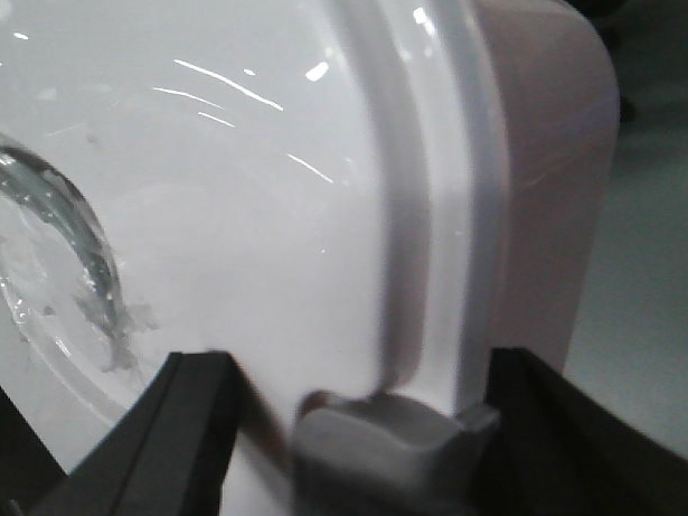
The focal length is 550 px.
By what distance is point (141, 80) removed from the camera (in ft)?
0.332

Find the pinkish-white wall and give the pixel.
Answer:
(543, 153)

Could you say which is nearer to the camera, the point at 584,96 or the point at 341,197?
the point at 341,197

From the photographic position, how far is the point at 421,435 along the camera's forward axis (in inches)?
3.37

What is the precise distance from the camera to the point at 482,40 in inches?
3.35

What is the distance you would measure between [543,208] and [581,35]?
0.055 m

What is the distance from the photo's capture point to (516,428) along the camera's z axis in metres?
0.087

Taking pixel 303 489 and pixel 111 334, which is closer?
pixel 303 489

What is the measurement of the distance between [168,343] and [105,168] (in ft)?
0.126

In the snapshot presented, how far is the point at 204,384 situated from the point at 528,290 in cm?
7.3

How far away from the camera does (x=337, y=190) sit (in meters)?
0.087

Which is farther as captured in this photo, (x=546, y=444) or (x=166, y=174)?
(x=166, y=174)

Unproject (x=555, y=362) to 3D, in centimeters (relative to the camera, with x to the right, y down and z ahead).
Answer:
(5.6, 2.8, 15.2)

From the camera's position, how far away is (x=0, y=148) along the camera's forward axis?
14.0cm

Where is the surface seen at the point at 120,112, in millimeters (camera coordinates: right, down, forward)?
(-44, -29, 109)

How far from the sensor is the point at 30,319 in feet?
0.649

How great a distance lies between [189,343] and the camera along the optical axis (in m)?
0.114
